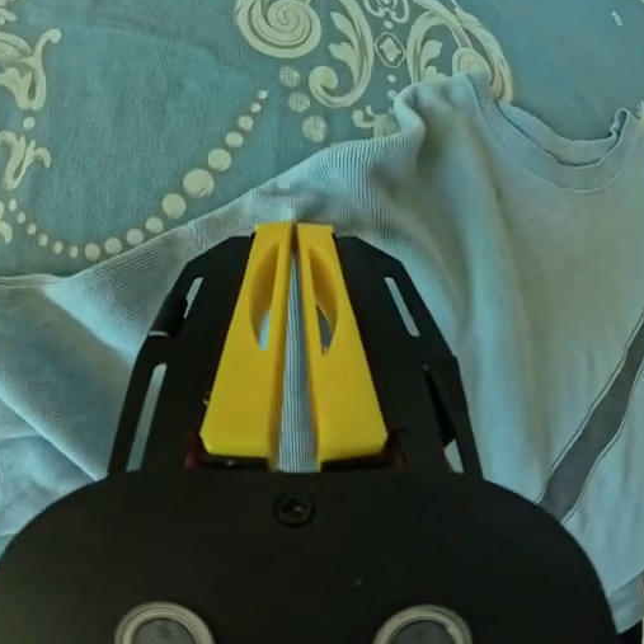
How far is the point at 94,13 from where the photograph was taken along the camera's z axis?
0.184 meters

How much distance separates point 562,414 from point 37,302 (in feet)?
1.536

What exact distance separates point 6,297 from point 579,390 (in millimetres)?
513

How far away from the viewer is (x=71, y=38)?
18.4 centimetres

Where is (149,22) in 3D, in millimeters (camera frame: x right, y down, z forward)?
(-143, -240, 198)

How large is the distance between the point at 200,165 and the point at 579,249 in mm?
364

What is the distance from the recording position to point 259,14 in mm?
218

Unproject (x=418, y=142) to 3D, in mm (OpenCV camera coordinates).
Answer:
(73, -126, 230)

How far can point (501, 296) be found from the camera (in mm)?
284

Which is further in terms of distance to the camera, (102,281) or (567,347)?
(567,347)

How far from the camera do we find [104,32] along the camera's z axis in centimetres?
19.1

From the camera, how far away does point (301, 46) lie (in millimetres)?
230

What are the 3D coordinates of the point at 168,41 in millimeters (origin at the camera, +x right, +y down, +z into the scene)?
(-123, -219, 206)

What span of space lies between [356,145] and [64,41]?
0.881 ft

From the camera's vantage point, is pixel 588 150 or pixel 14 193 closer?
pixel 14 193

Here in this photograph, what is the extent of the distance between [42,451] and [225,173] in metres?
0.261

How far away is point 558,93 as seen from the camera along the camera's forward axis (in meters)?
0.286

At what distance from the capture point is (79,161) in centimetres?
20.6

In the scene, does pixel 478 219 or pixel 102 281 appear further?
pixel 478 219

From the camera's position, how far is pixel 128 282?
0.218 meters

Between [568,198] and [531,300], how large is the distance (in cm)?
11.5
